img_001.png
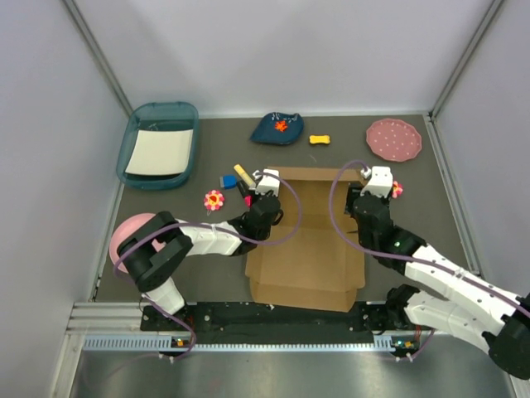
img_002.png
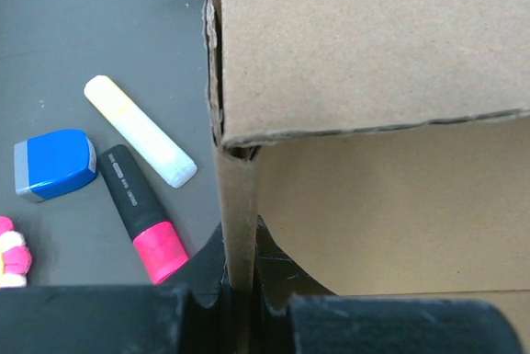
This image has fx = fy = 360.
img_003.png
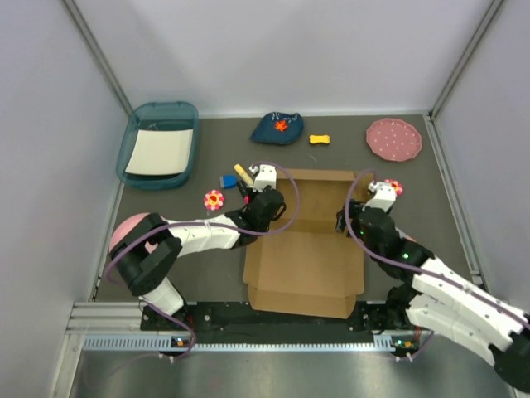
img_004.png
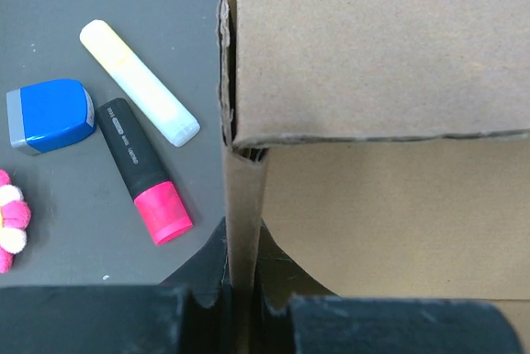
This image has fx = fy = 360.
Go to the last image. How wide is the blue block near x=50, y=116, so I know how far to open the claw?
around 55 millimeters
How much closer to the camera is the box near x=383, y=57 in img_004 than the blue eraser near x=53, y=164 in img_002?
178 millimeters
